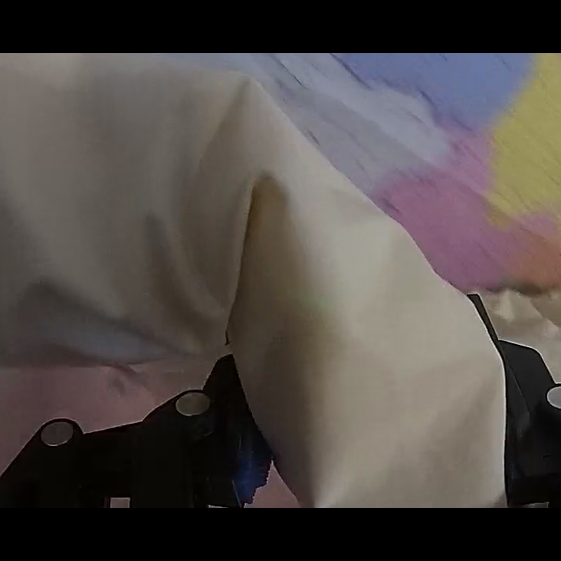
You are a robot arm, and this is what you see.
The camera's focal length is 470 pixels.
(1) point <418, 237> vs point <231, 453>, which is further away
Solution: point <418, 237>
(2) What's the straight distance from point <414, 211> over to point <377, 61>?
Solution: 4.0 inches
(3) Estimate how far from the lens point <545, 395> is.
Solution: 3.0 inches
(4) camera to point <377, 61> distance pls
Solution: 10.2 inches
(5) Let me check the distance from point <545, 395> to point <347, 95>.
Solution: 9.5 inches
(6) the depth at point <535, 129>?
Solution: 10.0 inches
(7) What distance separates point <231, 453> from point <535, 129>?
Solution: 10.6 inches
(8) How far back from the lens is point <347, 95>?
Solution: 10.8 inches
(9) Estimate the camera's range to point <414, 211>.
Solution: 11.9 inches
